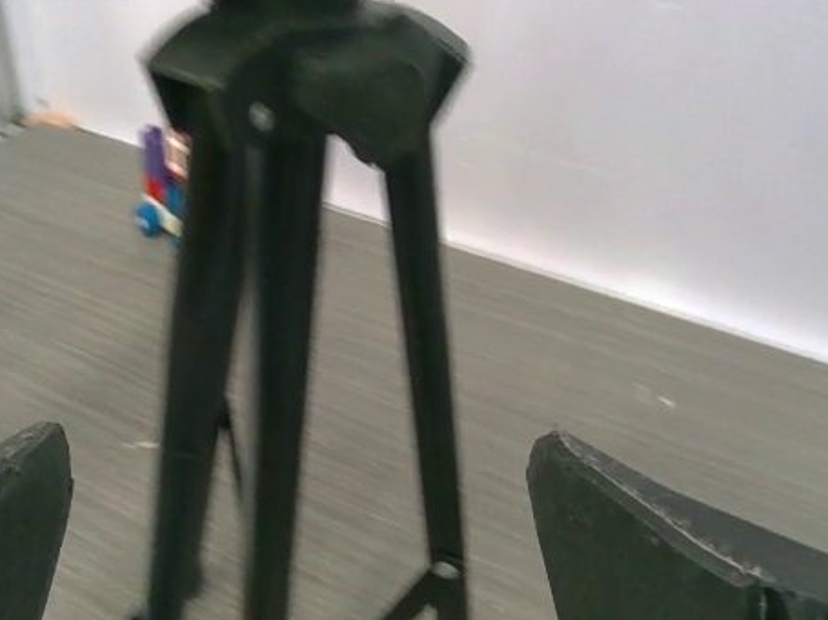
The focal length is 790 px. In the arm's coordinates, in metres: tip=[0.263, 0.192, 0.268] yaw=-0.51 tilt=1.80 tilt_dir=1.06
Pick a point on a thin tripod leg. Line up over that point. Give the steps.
Thin tripod leg: pixel (410, 171)
Going straight down, the gripper lands: below the image
Error right in the image ≈ 0.024 m
Error up in the image ≈ 0.051 m
Image right, in the arm's axes = (cos(yaw), sin(yaw)) = (cos(-0.51), sin(-0.51)) = (0.873, -0.488)
Image up, in the arm's axes = (-sin(yaw), cos(yaw)) = (0.488, 0.873)
Move = error right × image right + error up × image up = 0.024 × (0.873, -0.488) + 0.051 × (0.488, 0.873) = (0.046, 0.033) m
Goal = tip + move = (0.263, 0.192) + (0.046, 0.033) = (0.309, 0.225) m
Length of the move = √(0.046² + 0.033²) = 0.057 m
Lined up already (within 0.02 m)? 0.057 ≥ 0.02, so no
